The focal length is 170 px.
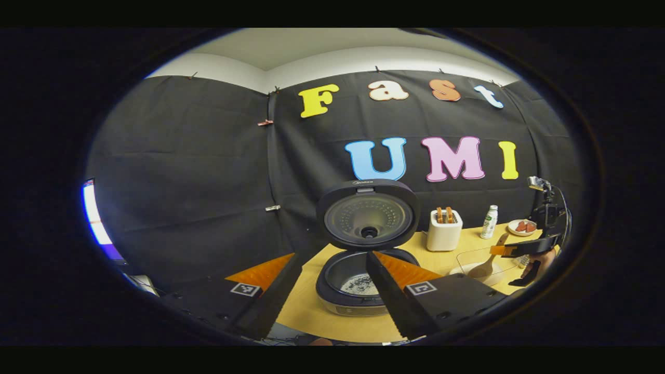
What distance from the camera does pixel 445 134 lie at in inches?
27.86

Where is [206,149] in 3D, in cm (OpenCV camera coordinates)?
(-67.1, -23.8, 67.0)

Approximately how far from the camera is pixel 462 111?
2.086 feet

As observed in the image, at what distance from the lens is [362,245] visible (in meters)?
0.423

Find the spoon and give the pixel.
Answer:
[486, 266]

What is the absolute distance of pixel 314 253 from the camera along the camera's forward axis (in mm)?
1073

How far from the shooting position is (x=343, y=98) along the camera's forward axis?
87.7 centimetres

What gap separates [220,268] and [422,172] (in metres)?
1.258

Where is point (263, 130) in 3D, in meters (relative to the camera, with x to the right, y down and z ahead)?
(-0.483, -0.466, 1.021)

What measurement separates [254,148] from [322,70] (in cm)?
83.5

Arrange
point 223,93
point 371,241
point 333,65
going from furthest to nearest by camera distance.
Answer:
point 333,65
point 223,93
point 371,241

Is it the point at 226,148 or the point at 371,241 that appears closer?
the point at 371,241

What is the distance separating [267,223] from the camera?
3.316 ft

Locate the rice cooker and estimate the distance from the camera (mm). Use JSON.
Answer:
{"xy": [358, 291], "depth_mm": 349}

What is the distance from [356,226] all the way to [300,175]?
68.3 cm

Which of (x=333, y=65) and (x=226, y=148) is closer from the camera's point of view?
(x=226, y=148)

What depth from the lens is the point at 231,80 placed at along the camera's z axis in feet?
2.789

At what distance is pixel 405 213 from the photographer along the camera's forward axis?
35.6 cm

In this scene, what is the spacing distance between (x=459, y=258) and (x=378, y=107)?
37.79 inches
